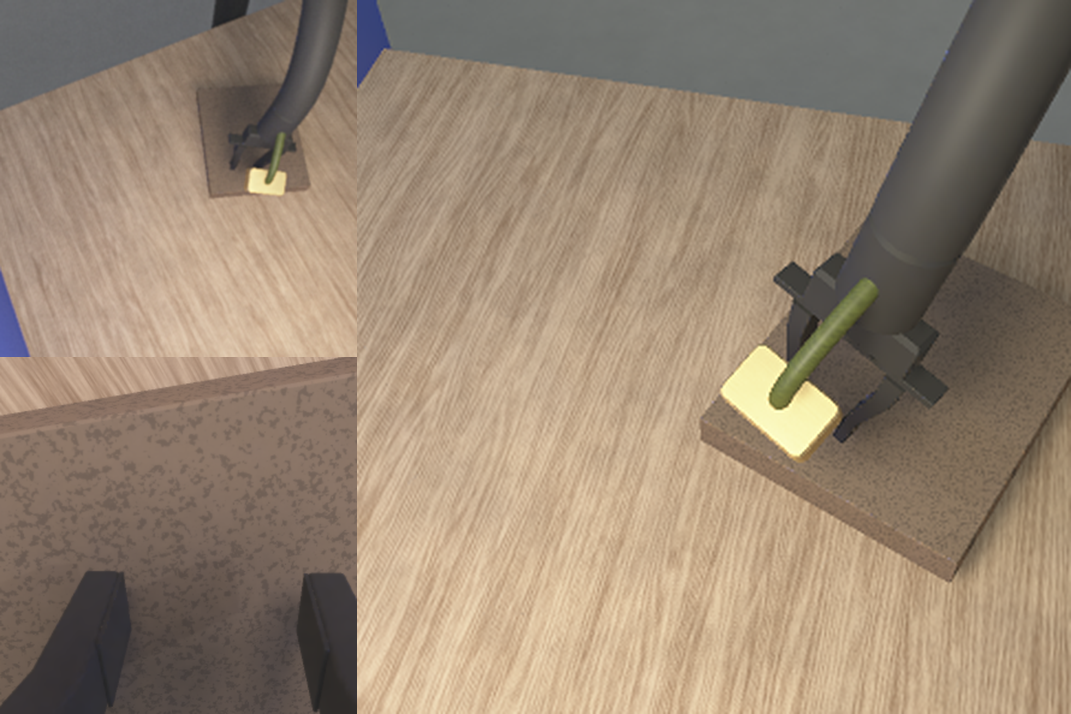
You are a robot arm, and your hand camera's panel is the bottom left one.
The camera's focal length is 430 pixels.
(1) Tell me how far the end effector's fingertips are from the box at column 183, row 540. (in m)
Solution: 0.019 m.
